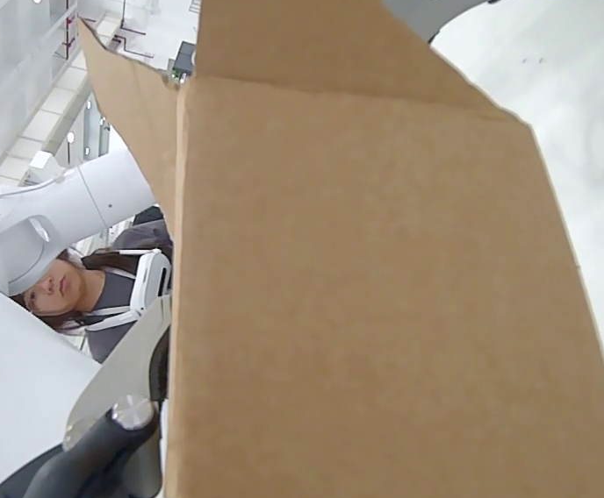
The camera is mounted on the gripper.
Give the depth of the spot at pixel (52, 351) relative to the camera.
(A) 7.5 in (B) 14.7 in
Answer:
B
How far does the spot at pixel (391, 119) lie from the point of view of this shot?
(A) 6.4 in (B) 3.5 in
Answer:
B
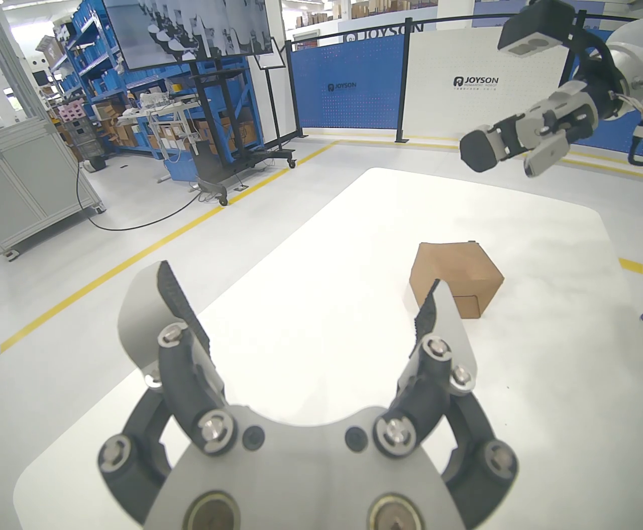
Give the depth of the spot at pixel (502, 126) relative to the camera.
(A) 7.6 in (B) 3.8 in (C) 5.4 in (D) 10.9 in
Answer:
D
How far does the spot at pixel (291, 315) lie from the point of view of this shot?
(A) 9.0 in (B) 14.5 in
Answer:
B
